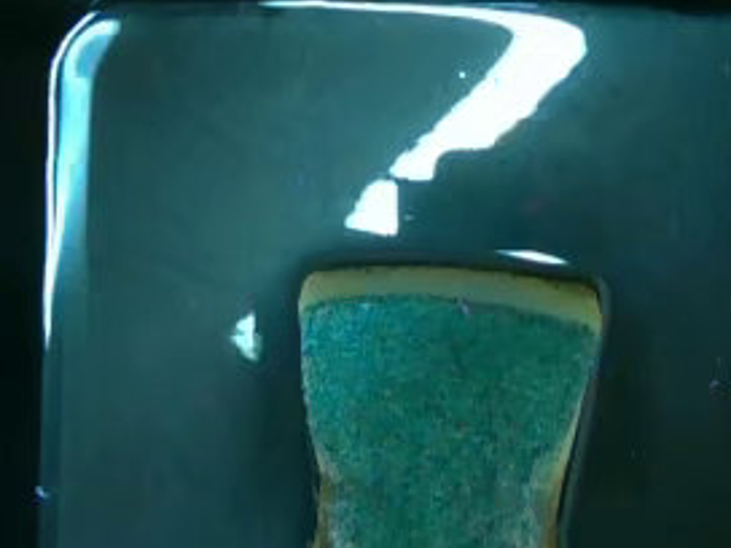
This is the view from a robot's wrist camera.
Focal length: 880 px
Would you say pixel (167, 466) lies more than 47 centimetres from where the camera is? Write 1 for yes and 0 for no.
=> 0
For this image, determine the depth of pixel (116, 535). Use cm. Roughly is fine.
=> 20 centimetres.
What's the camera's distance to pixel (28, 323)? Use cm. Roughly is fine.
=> 19 centimetres.
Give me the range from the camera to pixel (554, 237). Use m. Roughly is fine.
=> 0.18 metres.
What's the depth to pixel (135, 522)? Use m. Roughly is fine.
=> 0.20 metres.
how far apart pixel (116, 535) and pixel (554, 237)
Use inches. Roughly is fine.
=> 5 inches.
